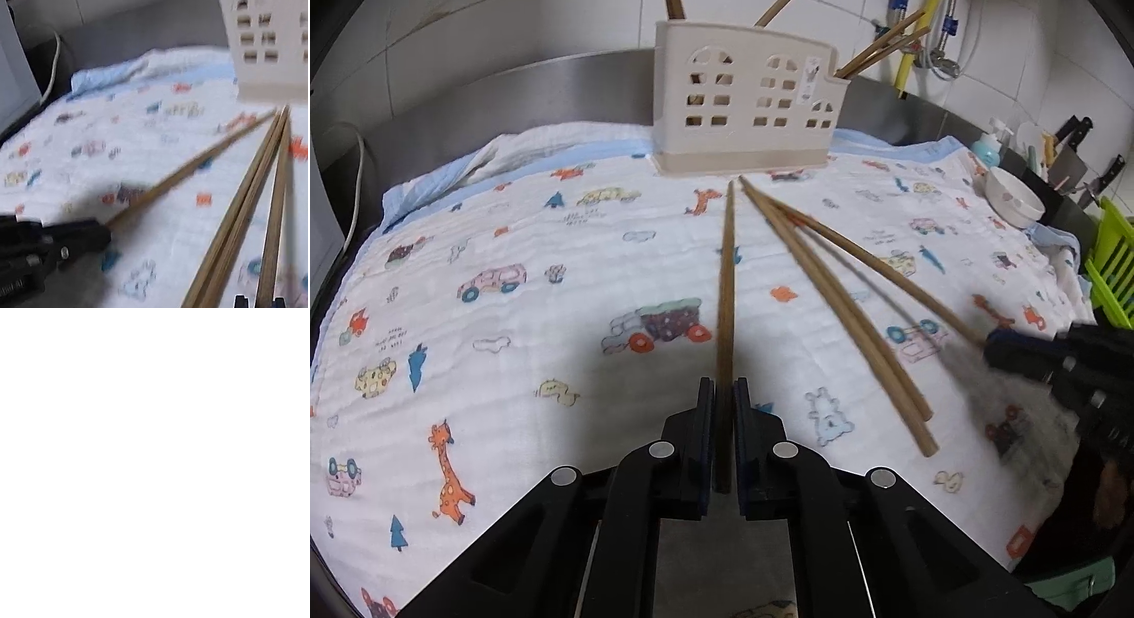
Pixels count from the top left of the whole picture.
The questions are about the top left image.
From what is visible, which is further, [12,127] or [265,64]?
[12,127]

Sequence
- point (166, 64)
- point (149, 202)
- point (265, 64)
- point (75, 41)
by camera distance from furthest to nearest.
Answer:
1. point (75, 41)
2. point (166, 64)
3. point (265, 64)
4. point (149, 202)

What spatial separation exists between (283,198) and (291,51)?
0.166m

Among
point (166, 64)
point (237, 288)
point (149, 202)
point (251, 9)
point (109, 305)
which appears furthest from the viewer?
point (166, 64)

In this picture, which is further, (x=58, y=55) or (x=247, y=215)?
(x=58, y=55)

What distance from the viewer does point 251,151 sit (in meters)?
0.258

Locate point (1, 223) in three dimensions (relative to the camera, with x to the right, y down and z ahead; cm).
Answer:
(-10.8, 4.0, 20.4)

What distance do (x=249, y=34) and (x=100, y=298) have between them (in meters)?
0.265

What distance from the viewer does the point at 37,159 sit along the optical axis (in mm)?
399

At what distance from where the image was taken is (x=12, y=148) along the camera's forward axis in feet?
1.578

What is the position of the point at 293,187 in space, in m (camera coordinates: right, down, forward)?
(0.095, 0.022, 0.207)

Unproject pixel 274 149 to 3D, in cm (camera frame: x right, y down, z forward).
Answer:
(9.6, -0.5, 24.6)

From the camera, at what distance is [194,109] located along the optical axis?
0.355 m

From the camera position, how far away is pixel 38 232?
199mm

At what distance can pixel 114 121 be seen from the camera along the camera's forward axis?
15.89 inches

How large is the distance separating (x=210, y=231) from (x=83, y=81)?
0.444 metres

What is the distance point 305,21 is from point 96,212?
24.6 centimetres

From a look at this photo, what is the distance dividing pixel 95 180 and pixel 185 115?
0.120 meters

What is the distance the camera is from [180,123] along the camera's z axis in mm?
337

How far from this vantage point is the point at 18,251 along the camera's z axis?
0.163 metres

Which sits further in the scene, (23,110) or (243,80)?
(23,110)

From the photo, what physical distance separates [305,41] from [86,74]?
0.408 metres

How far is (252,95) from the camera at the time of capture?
333 mm
